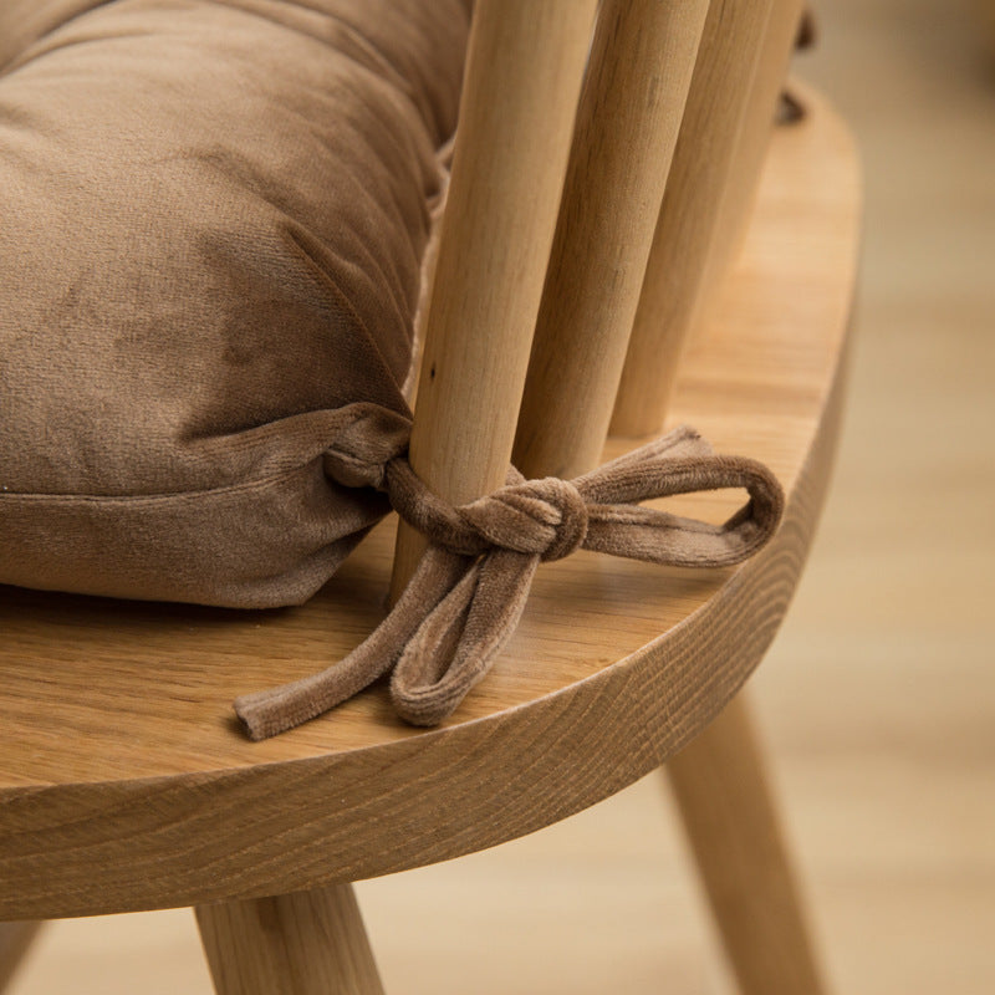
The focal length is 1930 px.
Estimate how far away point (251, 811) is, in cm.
41.6
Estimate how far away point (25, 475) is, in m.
0.414
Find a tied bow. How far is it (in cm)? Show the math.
Position in the image: (508, 562)
Edges: (235, 704), (754, 462)
Span in the image = √((754 - 235)² + (704 - 462)²) = 573 px
Real span ≈ 12.8 cm
Distance from the camera = focal length · real span / span in the image = 1930 · 12.8 / 573 = 43.1 cm
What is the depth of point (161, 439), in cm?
41.3
